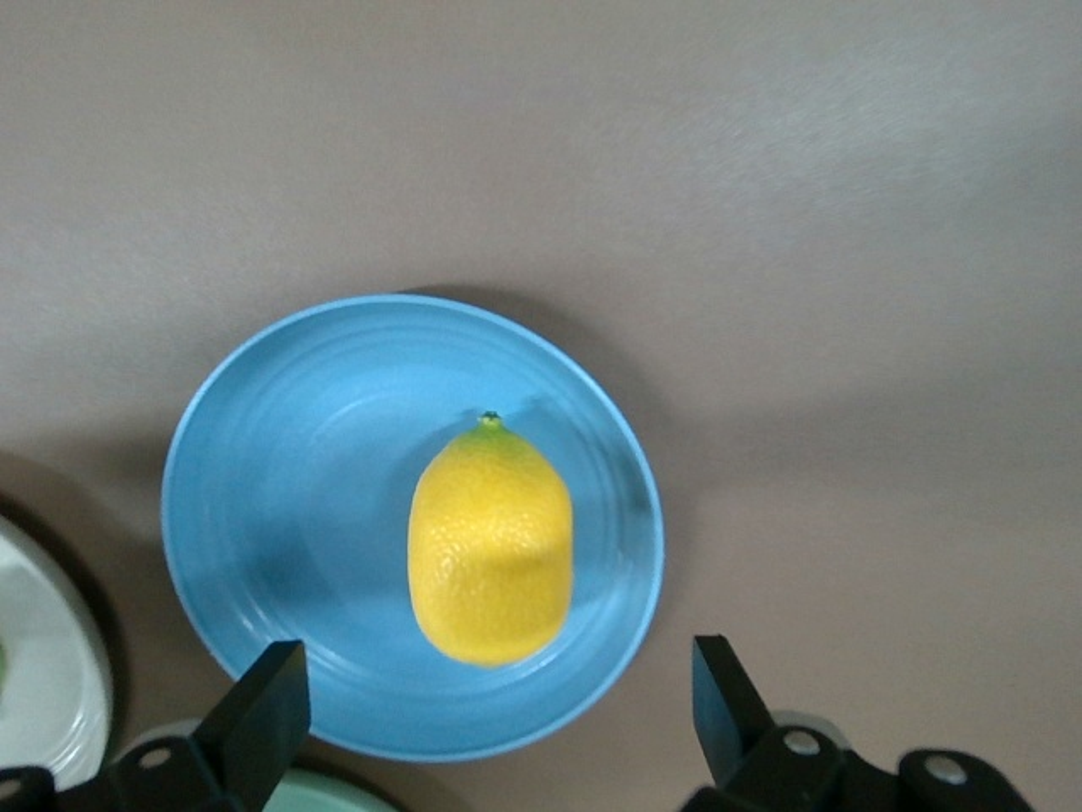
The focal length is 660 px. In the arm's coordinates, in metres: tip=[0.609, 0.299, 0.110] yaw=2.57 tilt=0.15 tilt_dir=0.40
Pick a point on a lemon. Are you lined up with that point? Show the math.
Lemon: pixel (491, 515)
Spot straight below the gripper: (524, 551)
Offset right in the picture ≈ -0.011 m
Offset up in the picture ≈ 0.011 m
Picture right, in the arm's axes = (cos(yaw), sin(yaw)) = (cos(2.57), sin(2.57)) = (-0.841, 0.541)
Picture up, in the arm's axes = (-sin(yaw), cos(yaw)) = (-0.541, -0.841)
Move = offset right · picture right + offset up · picture up = -0.011 · (-0.841, 0.541) + 0.011 · (-0.541, -0.841) = (0.003, -0.015) m
Goal = tip + move = (0.609, 0.299) + (0.003, -0.015) = (0.612, 0.284) m
Distance to move = √(0.003² + (-0.015)²) = 0.015 m
Lined up (within 0.02 m)? 0.015 < 0.02, so yes
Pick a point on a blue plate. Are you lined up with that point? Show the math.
Blue plate: pixel (310, 435)
Spot straight below the gripper: (524, 551)
Offset right in the picture ≈ -0.093 m
Offset up in the picture ≈ 0.024 m
Picture right, in the arm's axes = (cos(yaw), sin(yaw)) = (cos(2.57), sin(2.57)) = (-0.841, 0.541)
Picture up, in the arm's axes = (-sin(yaw), cos(yaw)) = (-0.541, -0.841)
Move = offset right · picture right + offset up · picture up = -0.093 · (-0.841, 0.541) + 0.024 · (-0.541, -0.841) = (0.065, -0.070) m
Goal = tip + move = (0.609, 0.299) + (0.065, -0.070) = (0.674, 0.229) m
Distance to move = √(0.065² + (-0.070)²) = 0.096 m
Lined up (within 0.02 m)? 0.096 ≥ 0.02, so no
